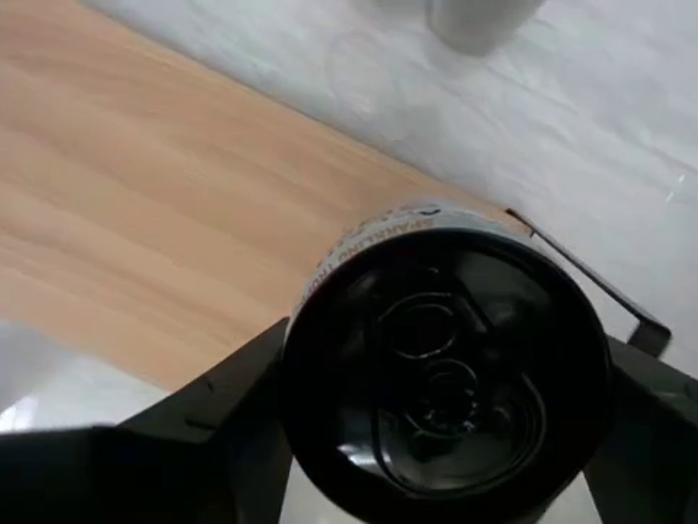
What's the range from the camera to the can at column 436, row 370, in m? Around 0.082 m.
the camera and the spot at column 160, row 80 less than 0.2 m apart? No
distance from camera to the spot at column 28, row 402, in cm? Its depth is about 39.5 cm.
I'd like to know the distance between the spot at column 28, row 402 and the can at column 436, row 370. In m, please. I'd say 0.420 m.
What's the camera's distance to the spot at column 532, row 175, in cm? Roughly 29.2 cm.
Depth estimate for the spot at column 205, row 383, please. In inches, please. Estimated at 2.9 in.
